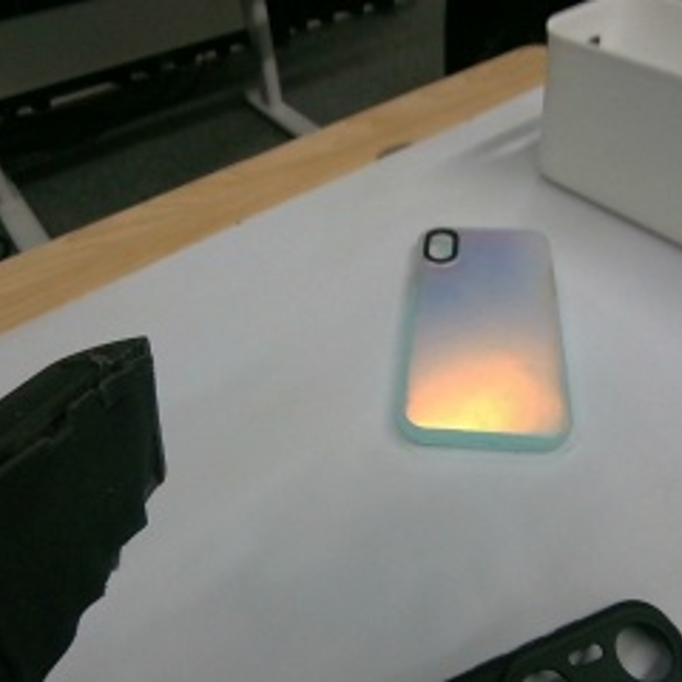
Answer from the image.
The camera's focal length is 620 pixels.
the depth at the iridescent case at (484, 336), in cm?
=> 29.8 centimetres
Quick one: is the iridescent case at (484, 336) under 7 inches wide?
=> yes
